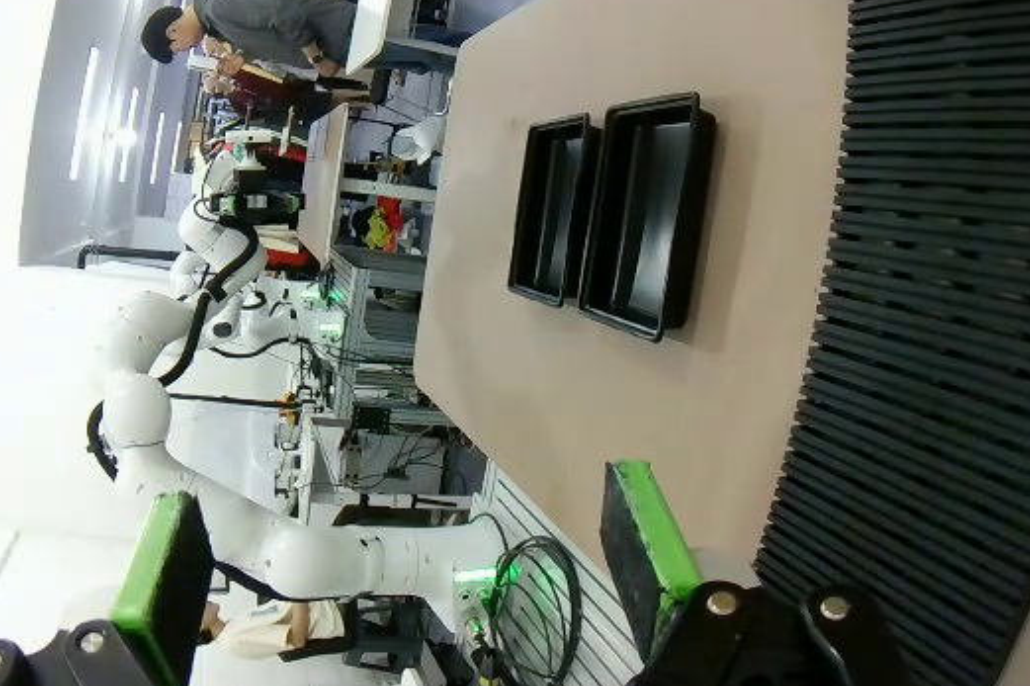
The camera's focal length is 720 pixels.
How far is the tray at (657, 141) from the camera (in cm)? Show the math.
Physical size ≈ 18.8 cm
Edges: (629, 331), (665, 98)
Size in pixels = √((665 - 629)² + (331 - 98)²) = 236 px
Distance = focal length · physical size / size in pixels = 720 · 18.8 / 236 = 57.4 cm
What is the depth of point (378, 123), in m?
4.679
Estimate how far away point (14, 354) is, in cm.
379.0
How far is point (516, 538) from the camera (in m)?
1.089
